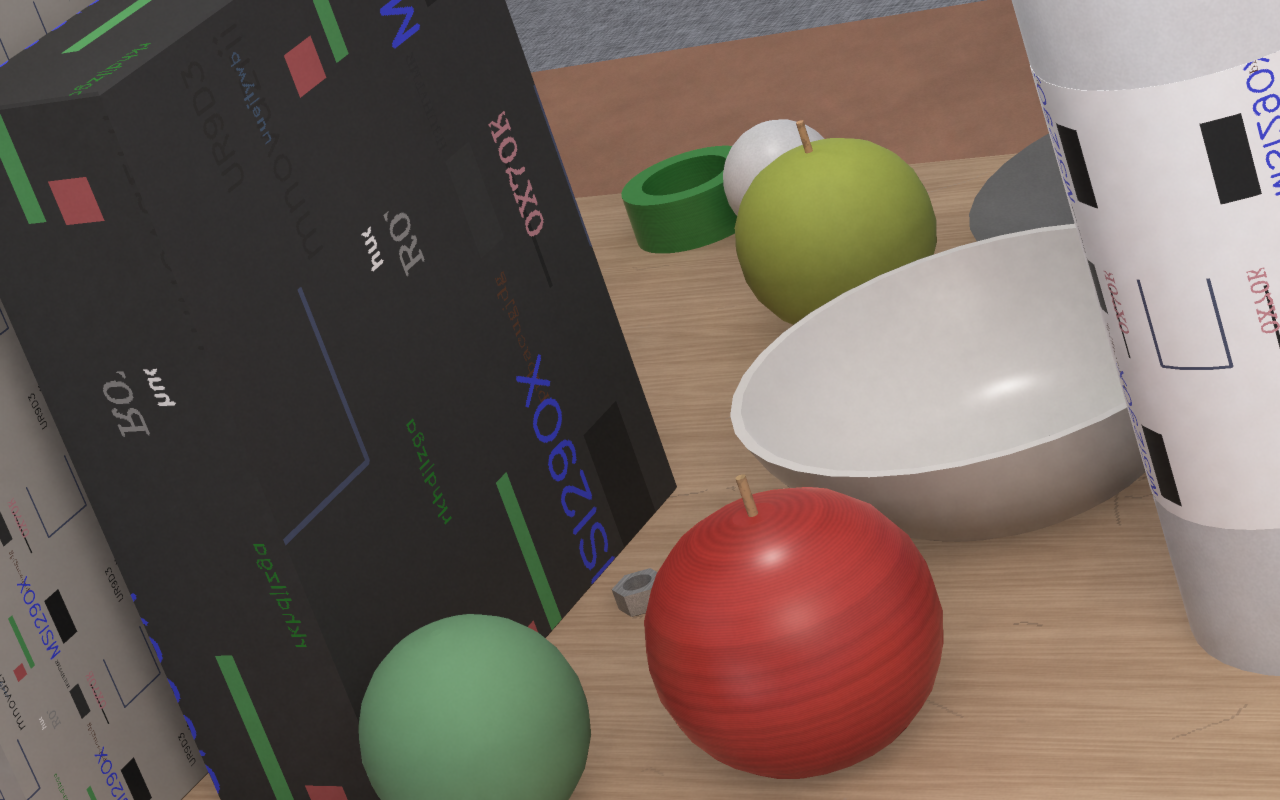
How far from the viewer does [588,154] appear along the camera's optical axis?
1.22 meters

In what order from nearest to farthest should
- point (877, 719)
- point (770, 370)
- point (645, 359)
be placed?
point (877, 719), point (770, 370), point (645, 359)

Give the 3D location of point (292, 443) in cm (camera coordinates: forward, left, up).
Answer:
(77.2, 8.6, -1.1)

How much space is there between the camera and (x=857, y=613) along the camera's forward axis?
71.5 cm

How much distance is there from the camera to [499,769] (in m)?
0.74

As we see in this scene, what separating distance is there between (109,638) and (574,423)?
0.473ft

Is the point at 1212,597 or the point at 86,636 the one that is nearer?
the point at 1212,597

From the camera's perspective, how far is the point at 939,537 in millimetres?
813

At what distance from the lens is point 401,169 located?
814mm

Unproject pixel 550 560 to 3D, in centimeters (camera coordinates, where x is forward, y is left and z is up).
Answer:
(86.2, 2.5, -4.4)

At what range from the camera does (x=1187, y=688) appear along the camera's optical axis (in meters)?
0.73

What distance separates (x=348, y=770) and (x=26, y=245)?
0.517ft

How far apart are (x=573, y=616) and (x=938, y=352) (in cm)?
13.2

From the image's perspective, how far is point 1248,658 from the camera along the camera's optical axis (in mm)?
728

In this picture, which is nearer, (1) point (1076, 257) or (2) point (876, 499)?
(2) point (876, 499)

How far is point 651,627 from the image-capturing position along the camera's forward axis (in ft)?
2.42

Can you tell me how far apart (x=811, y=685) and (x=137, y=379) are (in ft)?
0.60
